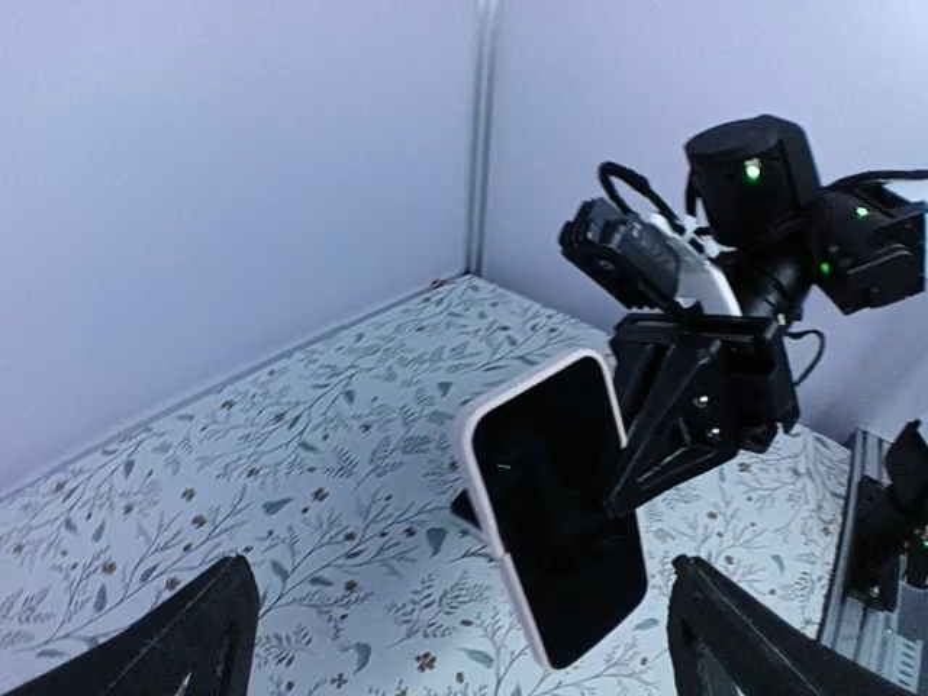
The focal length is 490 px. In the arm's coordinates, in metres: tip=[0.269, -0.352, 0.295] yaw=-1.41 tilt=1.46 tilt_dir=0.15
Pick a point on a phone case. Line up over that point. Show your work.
Phone case: pixel (466, 424)
Going straight down, the gripper lands: below the picture
Gap right in the picture: about 0.004 m
Gap up in the picture: about 0.082 m
Picture right, in the arm's axes = (cos(yaw), sin(yaw)) = (cos(-1.41), sin(-1.41)) = (0.160, -0.987)
Picture up, in the arm's axes = (-sin(yaw), cos(yaw)) = (0.987, 0.160)
Move = gap right * picture right + gap up * picture up = 0.004 * (0.160, -0.987) + 0.082 * (0.987, 0.160) = (0.082, 0.009) m
Target = tip + move = (0.269, -0.352) + (0.082, 0.009) = (0.351, -0.343) m
Length of the move = sqrt(0.082^2 + 0.009^2) = 0.082 m
Lined up before the move (within 0.02 m)? 0.082 >= 0.02, so no
